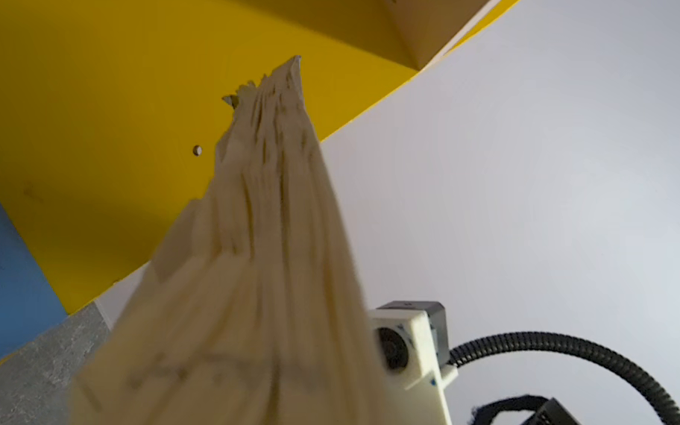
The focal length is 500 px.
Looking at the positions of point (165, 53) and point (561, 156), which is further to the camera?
point (561, 156)

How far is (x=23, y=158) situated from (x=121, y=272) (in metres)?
0.092

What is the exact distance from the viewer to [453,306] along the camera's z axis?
667mm

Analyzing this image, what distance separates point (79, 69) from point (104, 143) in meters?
0.044

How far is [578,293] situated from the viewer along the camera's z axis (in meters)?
0.672

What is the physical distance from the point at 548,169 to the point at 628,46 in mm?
154

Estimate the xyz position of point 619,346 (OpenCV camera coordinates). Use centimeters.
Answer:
(32.6, 15.3, 67.8)

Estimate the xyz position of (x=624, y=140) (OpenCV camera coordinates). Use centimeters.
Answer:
(32.1, -7.7, 66.5)

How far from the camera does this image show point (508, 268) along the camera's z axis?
0.666 m

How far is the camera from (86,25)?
0.283 m

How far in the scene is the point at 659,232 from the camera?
0.674 metres

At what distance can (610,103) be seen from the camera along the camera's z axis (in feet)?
2.173

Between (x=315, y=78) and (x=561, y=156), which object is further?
(x=561, y=156)

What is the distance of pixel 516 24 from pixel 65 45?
0.527m

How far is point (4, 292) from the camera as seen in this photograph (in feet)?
0.837

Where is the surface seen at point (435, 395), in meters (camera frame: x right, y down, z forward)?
(0.041, 0.079, 0.240)

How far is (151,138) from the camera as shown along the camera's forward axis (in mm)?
290

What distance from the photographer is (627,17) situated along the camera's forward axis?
2.163ft

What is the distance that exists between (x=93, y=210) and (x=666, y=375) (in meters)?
0.689

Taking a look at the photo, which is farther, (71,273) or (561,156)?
(561,156)

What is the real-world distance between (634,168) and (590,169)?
0.047 metres
